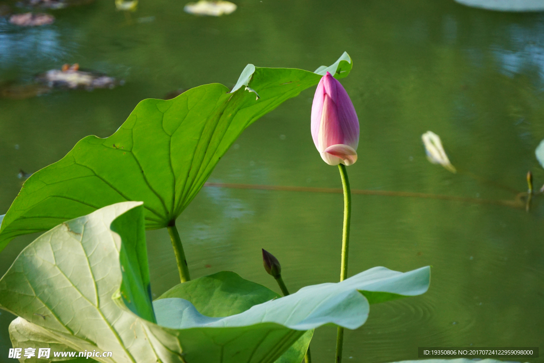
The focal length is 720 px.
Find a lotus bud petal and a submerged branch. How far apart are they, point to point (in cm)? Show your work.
Lotus bud petal: at (334, 123), depth ~ 73.1 cm
Submerged branch: at (389, 193), depth ~ 117.9 cm
Gap in the image plane ~ 15.1 cm
Depth gap = 117.9 - 73.1 = 44.8 cm
Total distance = sqrt(gap in the image plane**2 + depth gap**2) = sqrt(15.1**2 + 44.8**2) = 47.3 cm
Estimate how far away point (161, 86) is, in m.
1.512
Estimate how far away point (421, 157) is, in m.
1.264
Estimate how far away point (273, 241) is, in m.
1.092
